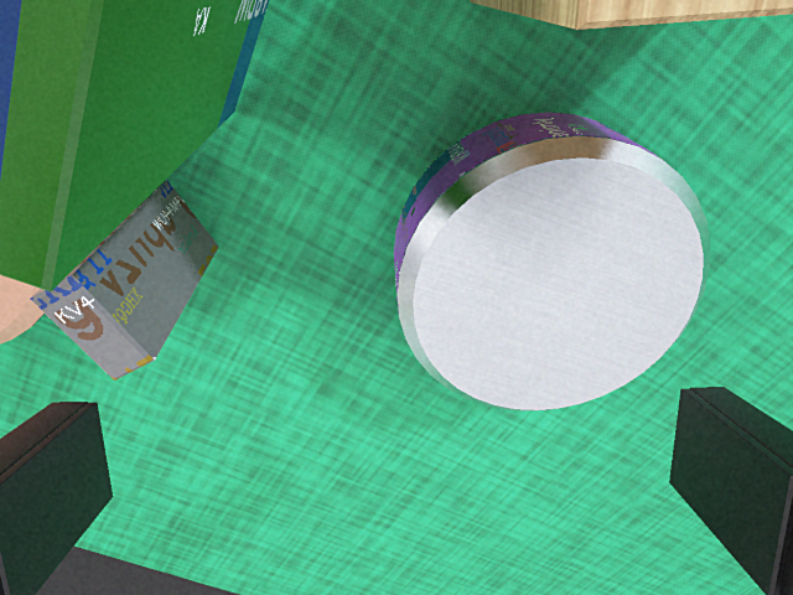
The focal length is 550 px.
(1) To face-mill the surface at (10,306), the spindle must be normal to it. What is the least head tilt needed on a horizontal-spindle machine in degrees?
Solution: ~90°
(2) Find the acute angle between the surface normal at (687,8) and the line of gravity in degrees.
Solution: ~1°
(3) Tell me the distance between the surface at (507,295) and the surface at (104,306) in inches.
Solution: ~3.8 in
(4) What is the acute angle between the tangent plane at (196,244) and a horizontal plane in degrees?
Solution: ~90°
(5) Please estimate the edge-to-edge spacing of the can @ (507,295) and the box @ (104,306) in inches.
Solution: ~2.2 in
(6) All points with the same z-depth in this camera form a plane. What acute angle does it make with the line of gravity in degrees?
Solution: ~60°
